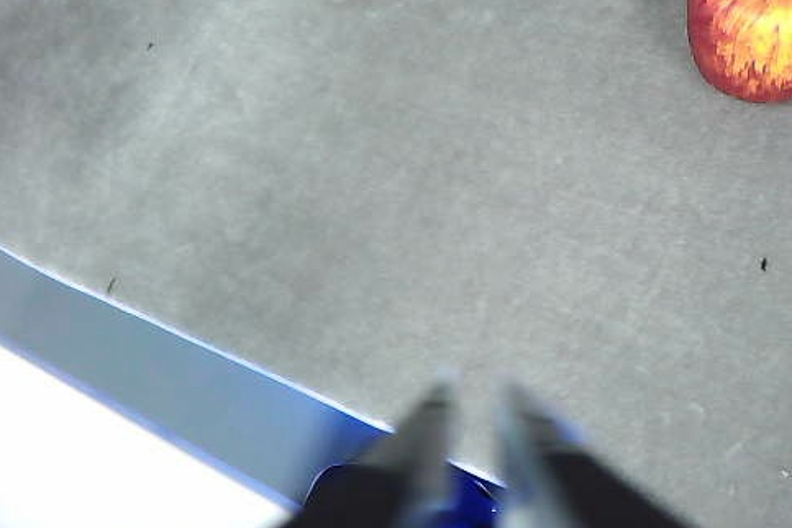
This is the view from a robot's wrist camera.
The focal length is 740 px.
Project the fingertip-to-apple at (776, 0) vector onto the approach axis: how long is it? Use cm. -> 18.3
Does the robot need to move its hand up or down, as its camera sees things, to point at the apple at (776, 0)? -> up
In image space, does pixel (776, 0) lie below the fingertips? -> no
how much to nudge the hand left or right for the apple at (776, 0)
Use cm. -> right by 11.4
